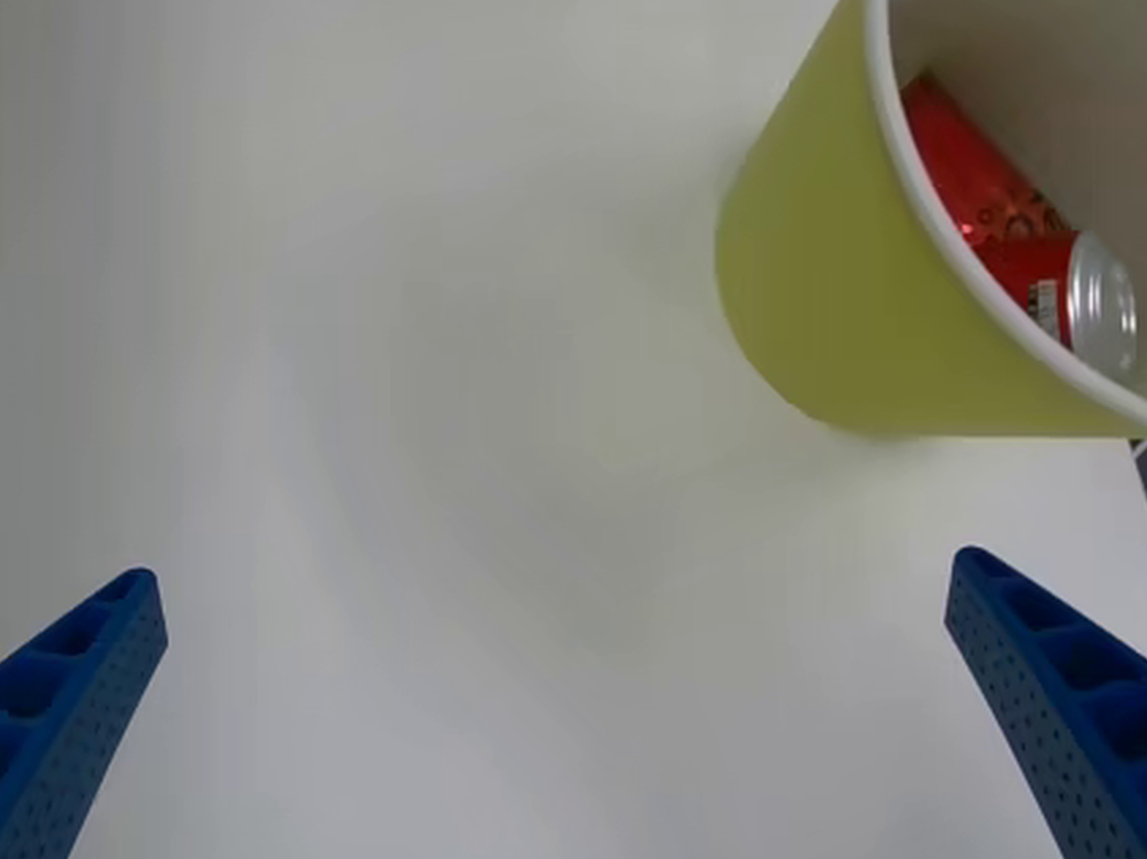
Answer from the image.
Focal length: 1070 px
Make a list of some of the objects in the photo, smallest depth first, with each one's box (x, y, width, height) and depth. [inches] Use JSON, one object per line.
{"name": "red soda can", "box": [979, 230, 157, 147], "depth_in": 17.8}
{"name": "red soda can", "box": [900, 73, 171, 179], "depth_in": 17.9}

